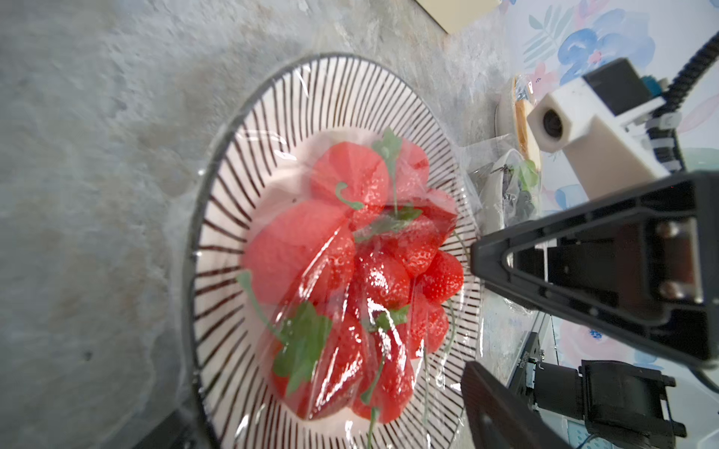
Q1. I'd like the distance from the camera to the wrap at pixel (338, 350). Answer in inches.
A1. 3.6 in

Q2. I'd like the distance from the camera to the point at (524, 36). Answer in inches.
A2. 23.0 in

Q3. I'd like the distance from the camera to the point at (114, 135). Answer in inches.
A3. 3.3 in

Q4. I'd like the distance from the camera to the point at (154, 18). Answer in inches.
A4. 3.7 in

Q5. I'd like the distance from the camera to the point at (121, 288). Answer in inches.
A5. 3.2 in

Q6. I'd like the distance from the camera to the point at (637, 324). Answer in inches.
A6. 4.0 in

